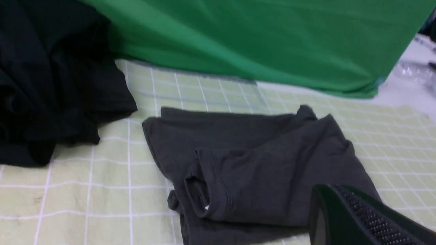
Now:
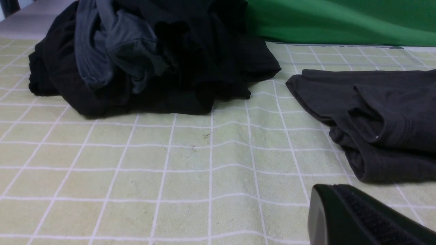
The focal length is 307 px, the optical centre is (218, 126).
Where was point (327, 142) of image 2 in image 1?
[166, 204]
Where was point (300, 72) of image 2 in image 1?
[158, 111]
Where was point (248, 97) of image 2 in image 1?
[96, 143]
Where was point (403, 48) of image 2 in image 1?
[256, 84]
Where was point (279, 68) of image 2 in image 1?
[135, 109]
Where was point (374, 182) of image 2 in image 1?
out of view
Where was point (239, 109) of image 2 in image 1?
[83, 161]
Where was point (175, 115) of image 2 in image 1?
[2, 169]
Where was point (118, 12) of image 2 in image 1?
out of view
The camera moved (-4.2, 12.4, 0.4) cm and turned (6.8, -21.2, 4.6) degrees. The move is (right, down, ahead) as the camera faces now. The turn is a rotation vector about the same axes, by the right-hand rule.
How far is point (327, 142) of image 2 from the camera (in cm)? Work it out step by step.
Same point in image 1: (166, 204)
Lens distortion: small
With the camera's turn undone = (166, 204) rotated by (-6.8, 21.2, -4.6) degrees = (290, 245)
Parallax in y = 245 - 142 = 103 px
Pixels from centre = 245 - 126 = 119 px
Depth = (focal length · move down - pixels from centre · move ahead) / parallax = (307 · 12.4 - 119 · 0.4) / 103 = (3806.8 - 47.6) / 103 = 3759.2 / 103 = 36.5 cm
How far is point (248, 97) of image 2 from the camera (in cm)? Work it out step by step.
Same point in image 1: (96, 143)
Lens distortion: small
With the camera's turn undone = (96, 143) rotated by (-6.8, 21.2, -4.6) degrees = (218, 183)
Parallax in y = 183 - 97 = 86 px
Pixels from centre = 183 - 126 = 57 px
Depth = (focal length · move down - pixels from centre · move ahead) / parallax = (307 · 12.4 - 57 · 0.4) / 86 = (3806.8 - 22.8) / 86 = 3784 / 86 = 44.0 cm
